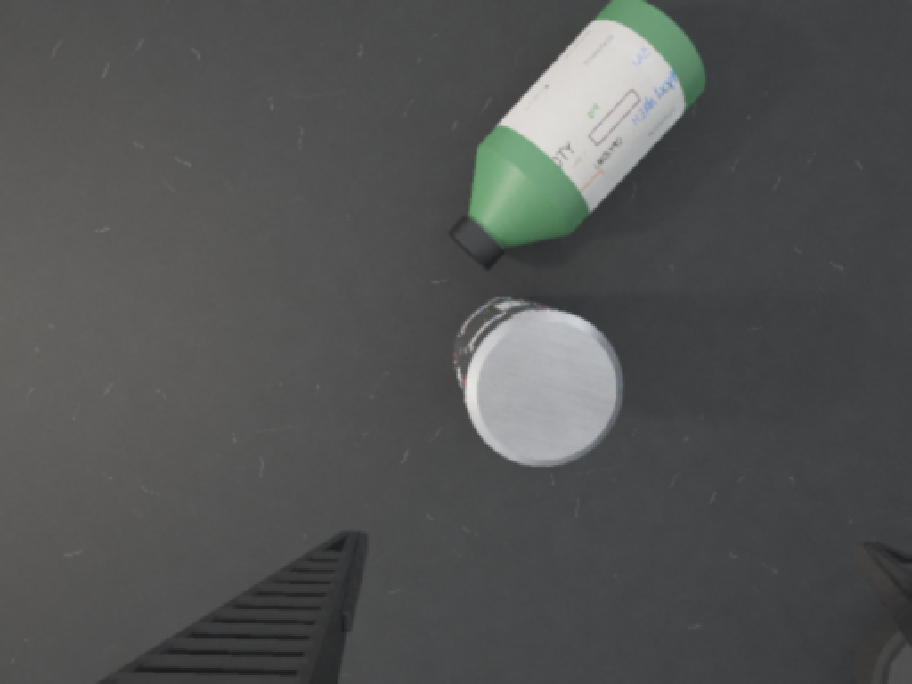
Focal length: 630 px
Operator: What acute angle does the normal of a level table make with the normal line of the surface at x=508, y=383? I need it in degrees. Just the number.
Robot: 0
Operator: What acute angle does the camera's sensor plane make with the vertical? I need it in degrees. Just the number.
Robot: 83
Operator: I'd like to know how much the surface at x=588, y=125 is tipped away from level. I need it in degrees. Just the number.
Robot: 1
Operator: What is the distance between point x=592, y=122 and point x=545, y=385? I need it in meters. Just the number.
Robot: 0.133
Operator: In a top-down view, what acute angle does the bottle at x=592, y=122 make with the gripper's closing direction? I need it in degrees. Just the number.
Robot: 48
